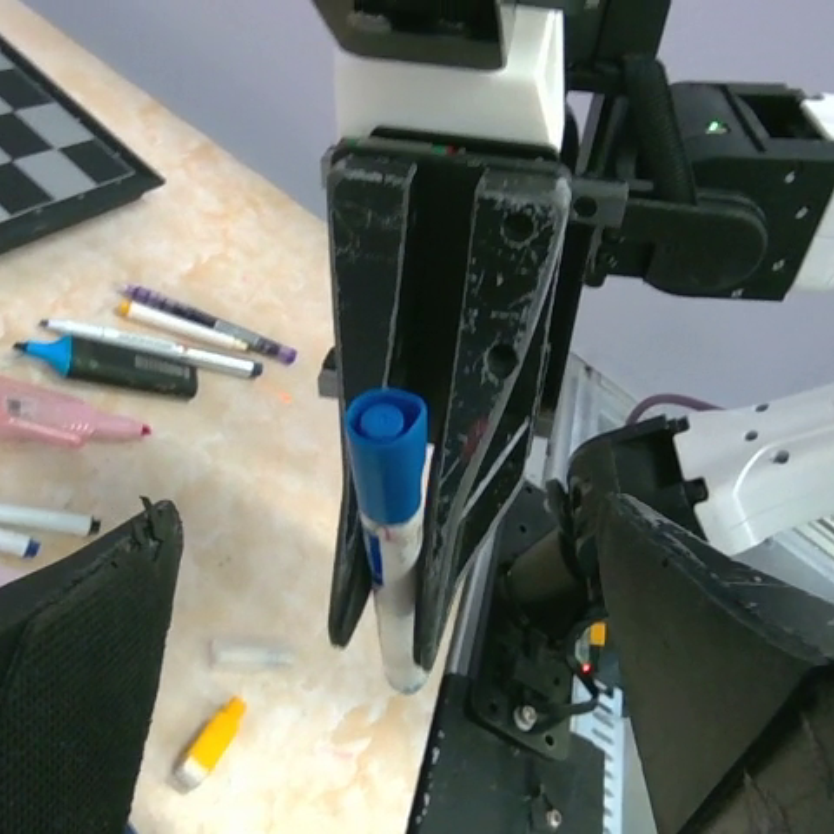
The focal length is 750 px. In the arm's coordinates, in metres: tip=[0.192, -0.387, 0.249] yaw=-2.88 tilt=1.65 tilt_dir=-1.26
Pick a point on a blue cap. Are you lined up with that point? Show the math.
Blue cap: pixel (390, 409)
Where the gripper would land if lowered vertically: (89, 832)
Gap right in the image ≈ -0.006 m, after correcting for the viewing angle (in raw pixels, the point is right of the landing spot)
Gap up in the image ≈ 0.018 m
Image right, in the arm's axes = (cos(yaw), sin(yaw)) = (cos(-2.88), sin(-2.88)) = (-0.966, -0.259)
Image up, in the arm's axes = (-sin(yaw), cos(yaw)) = (0.259, -0.966)
Move = gap right * image right + gap up * image up = -0.006 * (-0.966, -0.259) + 0.018 * (0.259, -0.966) = (0.010, -0.016) m
Target = tip + move = (0.192, -0.387) + (0.010, -0.016) = (0.202, -0.403) m
Length of the move = sqrt(0.010^2 + (-0.016)^2) = 0.019 m
Lined up (within 0.02 m)? 0.019 < 0.02, so yes
